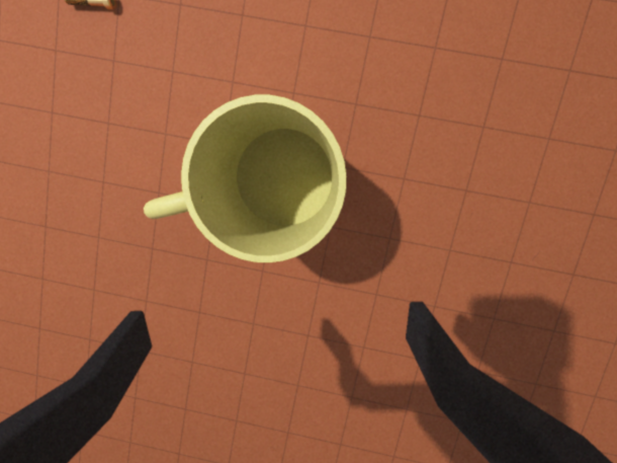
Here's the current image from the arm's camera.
**Question:** From fingertips to the bolt near (91,0), what's the distance in cm? Roughly is fine. Say it as you would aloud.
**Answer:** twenty-four centimetres

**Question:** Please estimate the fingertips' distance from the mug near (260,179). (Unit: cm) Roughly is fine. Say it as you would aloud.
**Answer:** twelve centimetres

**Question:** How far must I translate sideways so my jaws align with the surface at (37,125) in cm? Roughly is fine. Say it as you would aloud.
**Answer:** eighteen centimetres left

**Question:** Determine, in the wrist camera frame, whether the TCP must shift up or down to point straight at the surface at (37,125).
**Answer:** up

**Question:** Depth reading at the surface at (581,202) in cm? Roughly is fine. Say it as you would aloud.
**Answer:** twenty centimetres

**Question:** Measure the sideways offset of the surface at (581,202) from the jaws. (Unit: cm) Roughly is fine. Say it as you would aloud.
**Answer:** nineteen centimetres right

**Question:** Given the gripper's current pointing direction, how far ahead of the fingertips is the surface at (37,125) in cm? Roughly is fine. Say it as you would aloud.
**Answer:** fifteen centimetres

